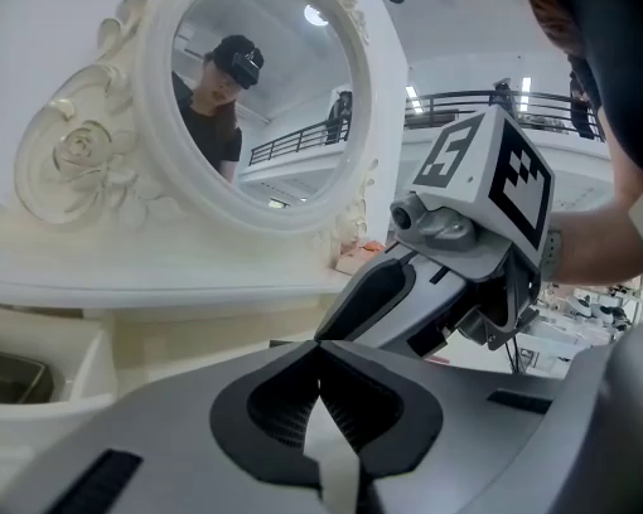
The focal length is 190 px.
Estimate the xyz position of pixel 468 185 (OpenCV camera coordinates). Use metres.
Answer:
(0.067, -0.032, 0.071)

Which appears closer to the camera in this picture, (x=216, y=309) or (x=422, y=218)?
(x=422, y=218)

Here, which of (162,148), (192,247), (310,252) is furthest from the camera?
(310,252)

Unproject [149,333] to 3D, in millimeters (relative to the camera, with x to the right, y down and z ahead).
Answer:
(-203, 93, 171)

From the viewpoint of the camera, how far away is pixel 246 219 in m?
0.259

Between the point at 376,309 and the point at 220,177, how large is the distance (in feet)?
0.777

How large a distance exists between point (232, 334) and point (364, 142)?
0.509 m

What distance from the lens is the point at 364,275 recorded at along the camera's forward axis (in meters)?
0.155

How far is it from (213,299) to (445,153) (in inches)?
7.91

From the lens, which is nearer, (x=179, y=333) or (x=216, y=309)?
(x=179, y=333)

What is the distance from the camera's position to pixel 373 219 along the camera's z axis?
23.15 inches

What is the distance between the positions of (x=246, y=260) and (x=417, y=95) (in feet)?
13.822

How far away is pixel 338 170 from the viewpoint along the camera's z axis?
0.443 meters

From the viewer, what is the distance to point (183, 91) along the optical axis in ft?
0.530

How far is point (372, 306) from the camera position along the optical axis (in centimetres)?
15.2

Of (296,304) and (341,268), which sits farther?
(341,268)

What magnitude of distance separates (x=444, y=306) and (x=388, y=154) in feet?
2.307

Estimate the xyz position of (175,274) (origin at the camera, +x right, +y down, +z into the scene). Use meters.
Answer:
(-0.133, 0.017, 0.148)

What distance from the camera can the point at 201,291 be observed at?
135 millimetres

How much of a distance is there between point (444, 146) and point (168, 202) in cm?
27.8

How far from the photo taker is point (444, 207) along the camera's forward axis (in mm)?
109

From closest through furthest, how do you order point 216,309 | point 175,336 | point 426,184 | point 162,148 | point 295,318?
point 426,184 < point 162,148 < point 175,336 < point 216,309 < point 295,318

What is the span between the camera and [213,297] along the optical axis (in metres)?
0.143
